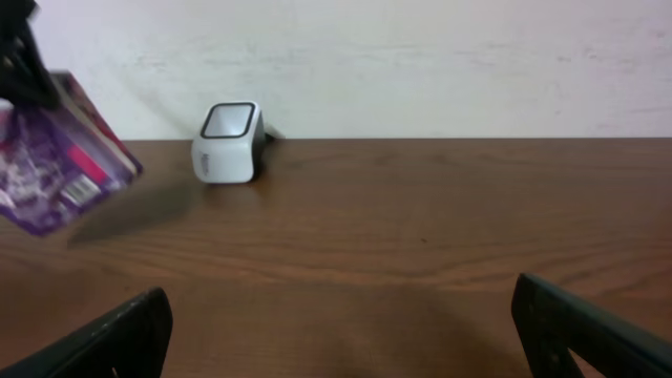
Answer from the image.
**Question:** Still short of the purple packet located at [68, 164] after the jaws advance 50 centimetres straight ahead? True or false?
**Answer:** false

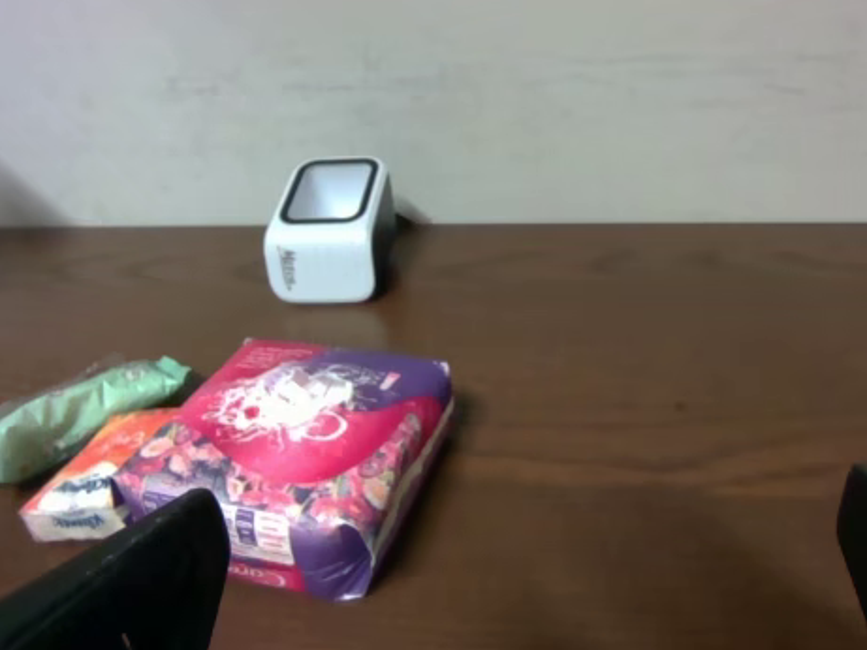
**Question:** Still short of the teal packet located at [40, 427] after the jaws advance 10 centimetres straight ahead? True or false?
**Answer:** true

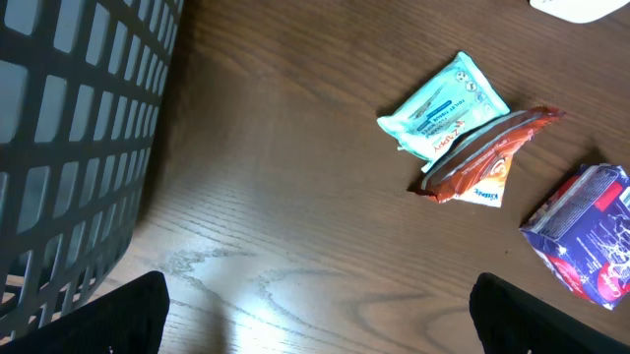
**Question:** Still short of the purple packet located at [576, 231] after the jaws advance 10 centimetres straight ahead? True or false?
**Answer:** true

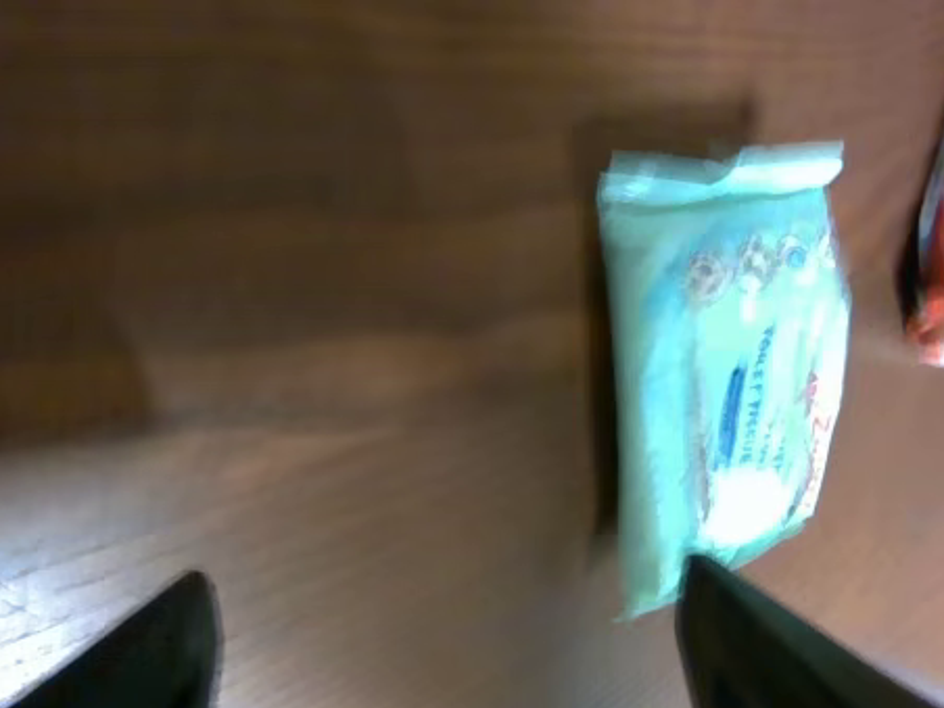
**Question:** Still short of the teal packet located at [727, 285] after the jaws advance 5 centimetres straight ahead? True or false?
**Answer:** true

